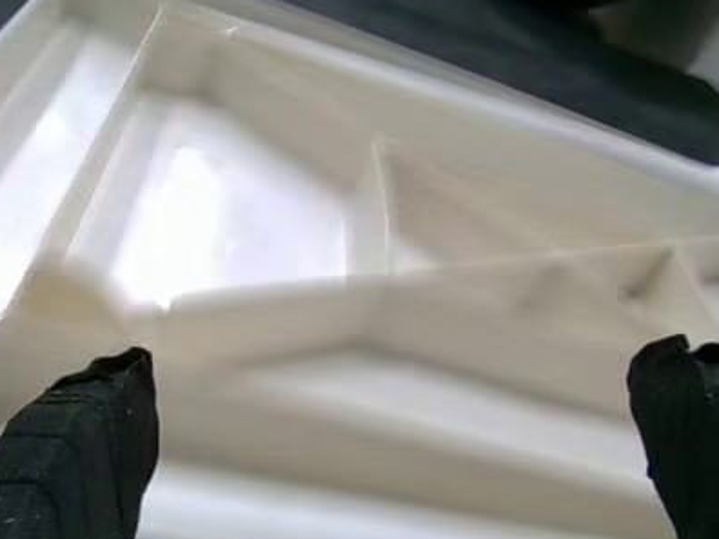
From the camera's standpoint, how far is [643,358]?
10.6cm

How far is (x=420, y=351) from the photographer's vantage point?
238mm

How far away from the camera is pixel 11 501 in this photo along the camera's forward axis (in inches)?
2.50

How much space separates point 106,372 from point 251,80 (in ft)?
0.789

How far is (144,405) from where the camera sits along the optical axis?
9.6 centimetres

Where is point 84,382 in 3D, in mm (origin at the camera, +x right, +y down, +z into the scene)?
(-35, 14, 91)

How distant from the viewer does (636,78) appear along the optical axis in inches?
32.51

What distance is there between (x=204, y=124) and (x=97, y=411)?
0.242 meters

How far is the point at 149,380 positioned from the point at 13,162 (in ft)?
0.607

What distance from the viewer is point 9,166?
0.249 metres

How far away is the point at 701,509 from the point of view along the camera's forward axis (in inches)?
3.48

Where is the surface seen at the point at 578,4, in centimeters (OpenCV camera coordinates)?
(26.7, -32.5, 93.2)

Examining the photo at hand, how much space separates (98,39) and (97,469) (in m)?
0.304

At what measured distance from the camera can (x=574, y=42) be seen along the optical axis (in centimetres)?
82.8

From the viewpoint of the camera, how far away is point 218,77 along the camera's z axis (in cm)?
31.7

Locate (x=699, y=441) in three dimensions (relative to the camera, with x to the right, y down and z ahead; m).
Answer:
(0.040, 0.021, 0.089)
